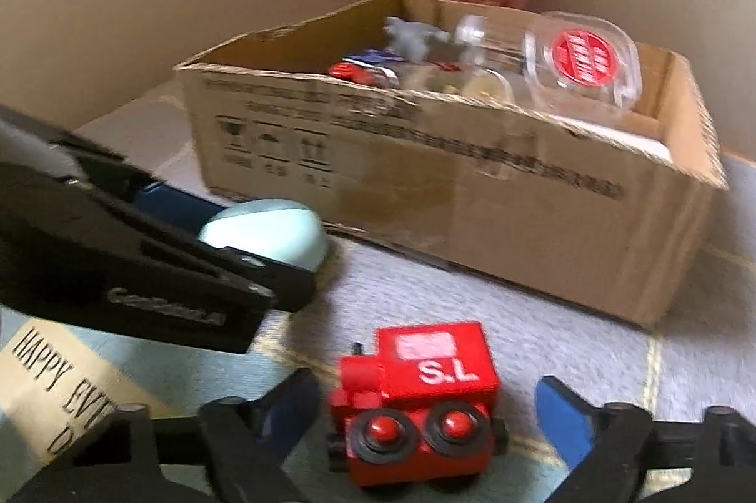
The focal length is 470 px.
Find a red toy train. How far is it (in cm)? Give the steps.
Position in the image: (410, 406)
Endpoints: (331, 412), (495, 400)
Apparent size = sqrt((495 - 331)^2 + (412 - 400)^2) = 164 px
Real size ≈ 4.6 cm
Distance = focal length * real size / apparent size = 470 * 4.6 / 164 = 13.2 cm
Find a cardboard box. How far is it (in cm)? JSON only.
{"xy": [532, 201], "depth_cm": 16.5}
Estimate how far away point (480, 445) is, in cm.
11.0
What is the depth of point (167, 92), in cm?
34.5
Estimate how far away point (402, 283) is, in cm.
20.0
